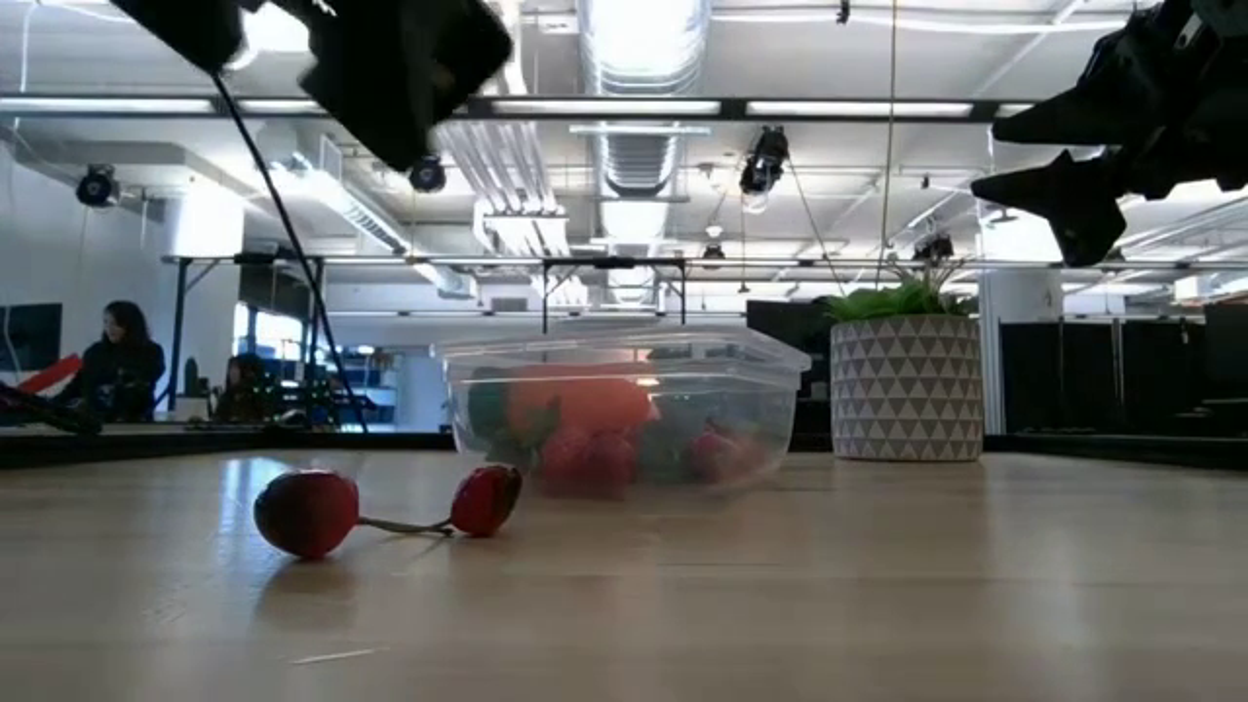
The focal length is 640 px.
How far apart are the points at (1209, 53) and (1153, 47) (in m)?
0.100
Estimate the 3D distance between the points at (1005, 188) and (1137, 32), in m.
0.114
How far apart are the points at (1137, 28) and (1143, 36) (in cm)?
0.6
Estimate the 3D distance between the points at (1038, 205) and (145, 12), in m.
0.466
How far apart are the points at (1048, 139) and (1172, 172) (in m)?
0.078
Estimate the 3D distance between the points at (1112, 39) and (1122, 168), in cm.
8.1
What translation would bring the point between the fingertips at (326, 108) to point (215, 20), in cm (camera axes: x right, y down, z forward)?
-1.0, -0.8, -2.6
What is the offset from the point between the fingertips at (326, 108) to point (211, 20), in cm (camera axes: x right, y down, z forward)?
-1.1, -0.8, -2.6
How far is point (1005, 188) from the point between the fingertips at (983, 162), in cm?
2.9
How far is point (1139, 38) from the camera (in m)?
0.394
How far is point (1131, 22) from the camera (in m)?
0.400
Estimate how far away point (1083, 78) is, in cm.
43.7
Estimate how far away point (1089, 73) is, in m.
0.431
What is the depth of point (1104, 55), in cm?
41.5
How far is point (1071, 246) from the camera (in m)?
0.462
